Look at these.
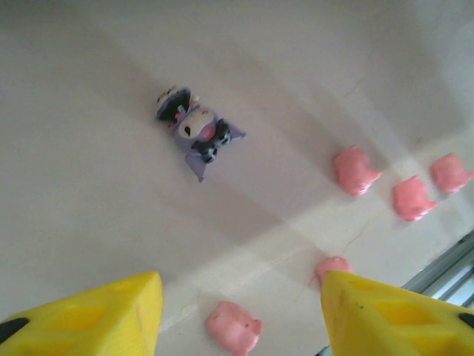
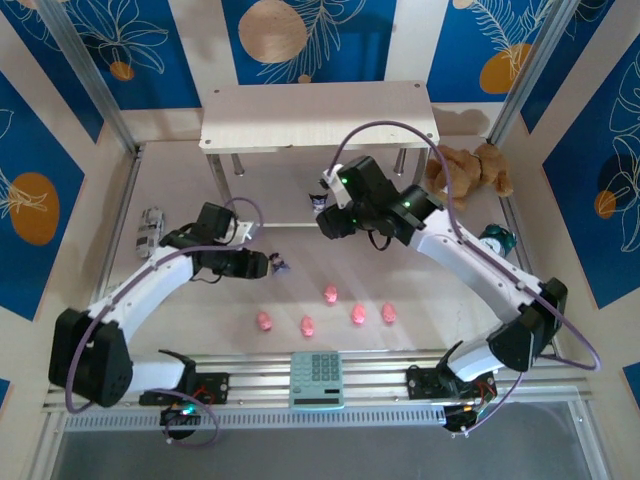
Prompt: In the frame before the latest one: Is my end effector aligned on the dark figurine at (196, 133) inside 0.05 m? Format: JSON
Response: {"answer": true}

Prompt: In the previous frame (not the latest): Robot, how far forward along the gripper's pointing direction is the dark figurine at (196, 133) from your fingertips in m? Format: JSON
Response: {"answer_m": 0.13}

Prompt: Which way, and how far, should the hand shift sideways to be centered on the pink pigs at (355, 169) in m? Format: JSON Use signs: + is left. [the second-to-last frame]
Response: {"left_m": -0.11}

